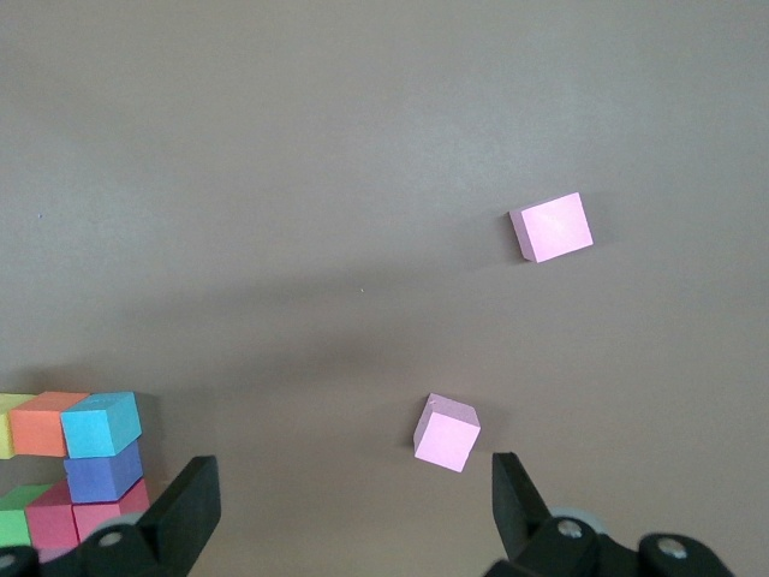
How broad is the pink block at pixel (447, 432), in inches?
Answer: Just about 2.7 inches.
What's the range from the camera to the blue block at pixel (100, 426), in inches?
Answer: Close to 22.0 inches.
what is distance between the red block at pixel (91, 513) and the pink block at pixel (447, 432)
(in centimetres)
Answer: My estimate is 45.8 centimetres.
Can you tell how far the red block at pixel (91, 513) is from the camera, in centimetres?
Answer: Estimated at 57.9 centimetres.
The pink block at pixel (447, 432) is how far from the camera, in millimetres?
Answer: I'd estimate 536 millimetres.
